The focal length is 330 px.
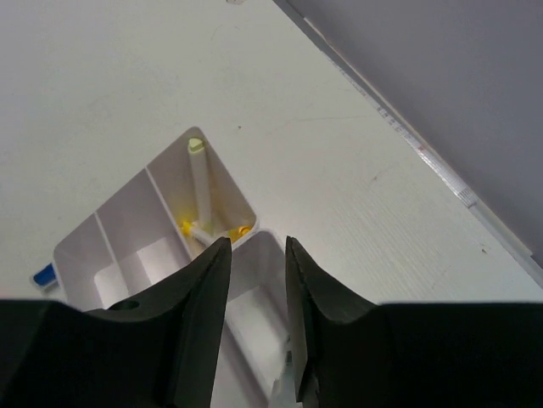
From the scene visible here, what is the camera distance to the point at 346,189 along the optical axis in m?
0.373

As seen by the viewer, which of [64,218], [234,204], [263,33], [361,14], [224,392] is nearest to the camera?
[234,204]

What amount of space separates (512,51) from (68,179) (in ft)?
1.510

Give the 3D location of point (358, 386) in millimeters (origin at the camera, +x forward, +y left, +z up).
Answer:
(43, -11, -23)

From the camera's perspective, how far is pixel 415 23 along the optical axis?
0.356 meters

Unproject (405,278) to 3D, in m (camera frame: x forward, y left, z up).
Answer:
(0.328, -0.132, -0.069)

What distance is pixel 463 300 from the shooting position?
31.9 cm

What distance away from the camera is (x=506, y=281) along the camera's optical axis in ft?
1.075

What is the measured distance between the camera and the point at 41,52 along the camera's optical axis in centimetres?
47.3

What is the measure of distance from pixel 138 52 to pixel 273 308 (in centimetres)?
40.7

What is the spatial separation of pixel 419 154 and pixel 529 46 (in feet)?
0.495

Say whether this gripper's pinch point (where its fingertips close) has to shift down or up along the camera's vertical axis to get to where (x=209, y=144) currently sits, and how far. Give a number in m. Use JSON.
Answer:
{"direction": "up", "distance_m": 0.062}

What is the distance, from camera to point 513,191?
34.8cm

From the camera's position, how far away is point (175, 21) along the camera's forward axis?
0.506 meters

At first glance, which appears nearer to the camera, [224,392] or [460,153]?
[224,392]

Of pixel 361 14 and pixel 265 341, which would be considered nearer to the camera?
pixel 265 341

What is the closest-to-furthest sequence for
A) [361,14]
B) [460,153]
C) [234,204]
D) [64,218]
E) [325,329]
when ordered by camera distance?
[325,329] < [234,204] < [64,218] < [460,153] < [361,14]

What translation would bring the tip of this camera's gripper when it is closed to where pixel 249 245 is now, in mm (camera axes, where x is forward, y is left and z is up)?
(59, 8, -6)

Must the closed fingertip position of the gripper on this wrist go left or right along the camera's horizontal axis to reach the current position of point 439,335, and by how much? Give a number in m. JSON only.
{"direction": "right", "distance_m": 0.023}

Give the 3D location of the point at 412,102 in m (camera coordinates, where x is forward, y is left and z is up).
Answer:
(0.413, -0.176, 0.133)

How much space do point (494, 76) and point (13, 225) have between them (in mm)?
505

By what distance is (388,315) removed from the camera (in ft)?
0.110

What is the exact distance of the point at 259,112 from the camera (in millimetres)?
423

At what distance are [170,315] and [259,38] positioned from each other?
50.4 centimetres

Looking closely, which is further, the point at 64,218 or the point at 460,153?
the point at 460,153

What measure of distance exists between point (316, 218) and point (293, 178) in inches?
2.21

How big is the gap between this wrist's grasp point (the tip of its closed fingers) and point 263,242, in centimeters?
6.1
